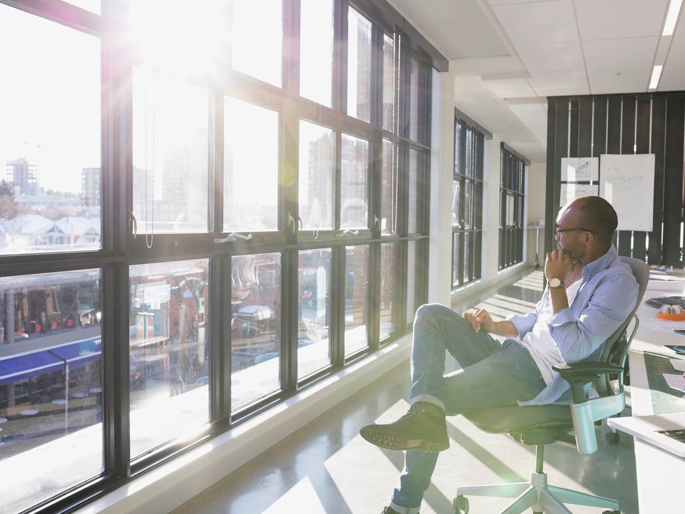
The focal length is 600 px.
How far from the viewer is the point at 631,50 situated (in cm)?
565

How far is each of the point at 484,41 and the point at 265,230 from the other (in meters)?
3.39

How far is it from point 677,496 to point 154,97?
2.25m

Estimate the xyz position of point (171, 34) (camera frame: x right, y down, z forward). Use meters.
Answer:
(-0.72, -0.94, 2.54)

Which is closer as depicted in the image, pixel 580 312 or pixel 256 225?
pixel 580 312

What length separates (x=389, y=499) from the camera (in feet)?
8.62

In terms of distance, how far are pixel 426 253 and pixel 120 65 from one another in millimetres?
4332

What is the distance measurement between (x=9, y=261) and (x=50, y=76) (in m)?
0.64

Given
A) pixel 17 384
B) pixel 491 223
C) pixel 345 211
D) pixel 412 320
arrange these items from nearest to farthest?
pixel 17 384
pixel 345 211
pixel 412 320
pixel 491 223

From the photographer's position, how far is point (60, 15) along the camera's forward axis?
199 cm

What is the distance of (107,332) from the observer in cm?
223

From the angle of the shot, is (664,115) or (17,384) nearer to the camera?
(17,384)

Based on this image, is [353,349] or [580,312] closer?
[580,312]

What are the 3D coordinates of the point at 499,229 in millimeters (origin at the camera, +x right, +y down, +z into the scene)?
(3272, -578, 12484)

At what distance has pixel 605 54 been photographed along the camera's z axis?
5816mm

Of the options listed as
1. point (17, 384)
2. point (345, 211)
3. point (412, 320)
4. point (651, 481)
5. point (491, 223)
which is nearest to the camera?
point (651, 481)

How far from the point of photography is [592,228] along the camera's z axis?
227 centimetres

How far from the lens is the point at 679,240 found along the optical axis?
291 inches

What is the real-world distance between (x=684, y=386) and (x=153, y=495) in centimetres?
197

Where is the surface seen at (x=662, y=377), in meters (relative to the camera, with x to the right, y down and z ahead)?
(1.08, 0.40, 2.01)

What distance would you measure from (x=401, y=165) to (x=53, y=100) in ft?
11.9

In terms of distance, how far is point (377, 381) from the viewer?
465 cm

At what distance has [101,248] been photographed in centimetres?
222
